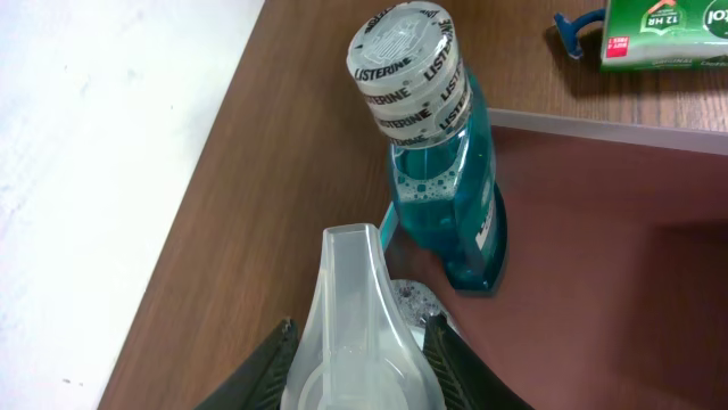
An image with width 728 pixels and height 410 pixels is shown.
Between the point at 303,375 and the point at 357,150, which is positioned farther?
the point at 357,150

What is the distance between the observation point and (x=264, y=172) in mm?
362

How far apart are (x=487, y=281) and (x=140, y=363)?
12.22 inches

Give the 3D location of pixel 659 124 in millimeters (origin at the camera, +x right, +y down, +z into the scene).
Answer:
(188, -52, 233)

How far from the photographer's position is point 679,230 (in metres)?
0.203

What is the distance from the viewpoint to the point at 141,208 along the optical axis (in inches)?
14.09

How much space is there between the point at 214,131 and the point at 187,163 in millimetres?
50

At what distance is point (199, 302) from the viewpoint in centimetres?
32.7

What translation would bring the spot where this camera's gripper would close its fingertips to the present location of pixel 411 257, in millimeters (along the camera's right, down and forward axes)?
(34, 3, 168)

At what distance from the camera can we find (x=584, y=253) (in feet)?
0.717

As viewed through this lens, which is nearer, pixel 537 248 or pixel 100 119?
pixel 537 248

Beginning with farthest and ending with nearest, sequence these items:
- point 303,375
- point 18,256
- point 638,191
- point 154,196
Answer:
1. point 154,196
2. point 18,256
3. point 638,191
4. point 303,375

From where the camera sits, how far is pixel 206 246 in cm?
35.2

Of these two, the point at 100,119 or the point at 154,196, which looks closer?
the point at 100,119

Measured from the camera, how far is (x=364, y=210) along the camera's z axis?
0.971 feet

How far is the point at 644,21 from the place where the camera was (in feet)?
0.745

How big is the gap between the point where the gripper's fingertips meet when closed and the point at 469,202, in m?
0.058

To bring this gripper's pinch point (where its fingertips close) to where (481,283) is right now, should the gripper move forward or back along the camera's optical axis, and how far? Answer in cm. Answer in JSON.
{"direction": "forward", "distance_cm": 10.4}

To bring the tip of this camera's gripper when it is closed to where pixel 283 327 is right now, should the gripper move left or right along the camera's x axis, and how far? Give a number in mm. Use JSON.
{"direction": "left", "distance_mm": 18}

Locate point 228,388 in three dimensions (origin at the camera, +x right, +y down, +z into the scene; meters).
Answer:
(-0.023, 0.031, 0.061)

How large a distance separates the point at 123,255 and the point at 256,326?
0.516 ft

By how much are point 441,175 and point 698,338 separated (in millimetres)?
173

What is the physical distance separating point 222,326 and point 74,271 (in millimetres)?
134

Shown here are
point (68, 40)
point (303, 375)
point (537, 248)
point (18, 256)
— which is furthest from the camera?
point (68, 40)

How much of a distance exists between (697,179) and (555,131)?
62mm

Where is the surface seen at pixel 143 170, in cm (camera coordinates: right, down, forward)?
(-21.7, -3.5, 35.9)

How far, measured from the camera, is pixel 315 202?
1.050 feet
